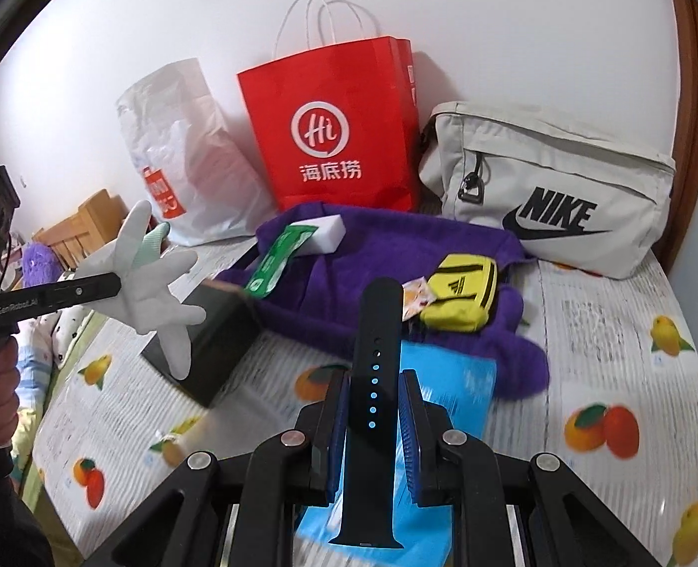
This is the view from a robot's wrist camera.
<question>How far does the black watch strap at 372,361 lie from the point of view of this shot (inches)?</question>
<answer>5.0</answer>
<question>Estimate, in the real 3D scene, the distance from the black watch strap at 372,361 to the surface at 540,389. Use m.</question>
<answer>0.190</answer>
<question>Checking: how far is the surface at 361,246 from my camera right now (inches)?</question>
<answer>16.5</answer>
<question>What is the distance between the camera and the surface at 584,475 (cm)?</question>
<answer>15.1</answer>
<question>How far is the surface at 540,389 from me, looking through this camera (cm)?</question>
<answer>21.8</answer>
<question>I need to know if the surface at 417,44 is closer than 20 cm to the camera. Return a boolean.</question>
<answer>False</answer>
